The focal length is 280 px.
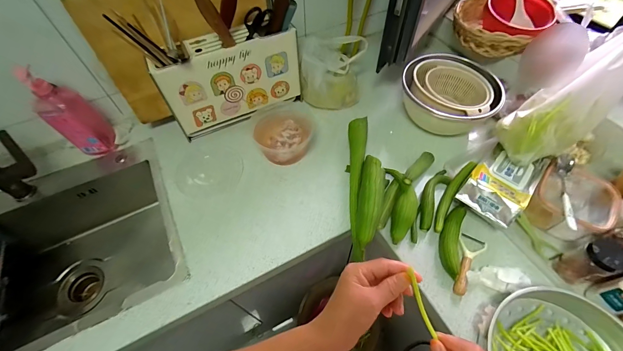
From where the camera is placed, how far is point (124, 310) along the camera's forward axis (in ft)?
1.840

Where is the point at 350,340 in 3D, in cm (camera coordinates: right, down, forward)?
(4.1, 17.4, 29.7)

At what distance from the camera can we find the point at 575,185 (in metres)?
0.625

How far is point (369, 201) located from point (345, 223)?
0.088m

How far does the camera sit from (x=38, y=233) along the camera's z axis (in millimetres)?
747

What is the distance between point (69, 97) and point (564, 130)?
1.081 metres

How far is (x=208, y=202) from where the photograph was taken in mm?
704

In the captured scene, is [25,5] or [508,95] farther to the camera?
[508,95]

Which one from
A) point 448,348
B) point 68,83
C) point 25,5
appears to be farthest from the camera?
point 68,83

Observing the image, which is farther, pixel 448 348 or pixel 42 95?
pixel 42 95

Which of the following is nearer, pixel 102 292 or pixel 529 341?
pixel 529 341

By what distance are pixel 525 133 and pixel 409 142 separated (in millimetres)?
262

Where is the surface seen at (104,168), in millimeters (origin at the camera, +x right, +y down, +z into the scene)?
(-578, -18, 786)

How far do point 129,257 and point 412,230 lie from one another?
2.570ft

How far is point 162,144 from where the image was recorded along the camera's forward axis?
0.779 m

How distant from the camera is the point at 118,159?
79.3 centimetres

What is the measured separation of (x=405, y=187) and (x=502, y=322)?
1.018ft

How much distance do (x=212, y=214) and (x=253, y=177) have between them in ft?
0.454

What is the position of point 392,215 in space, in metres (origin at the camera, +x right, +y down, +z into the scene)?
(0.184, 0.092, 0.643)

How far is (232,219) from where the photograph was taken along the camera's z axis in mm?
675

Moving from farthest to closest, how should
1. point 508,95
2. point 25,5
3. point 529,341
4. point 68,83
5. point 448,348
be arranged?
point 508,95 > point 68,83 > point 25,5 > point 529,341 > point 448,348

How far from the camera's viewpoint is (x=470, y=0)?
2.889ft

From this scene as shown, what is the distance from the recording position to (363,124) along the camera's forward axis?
74.9cm
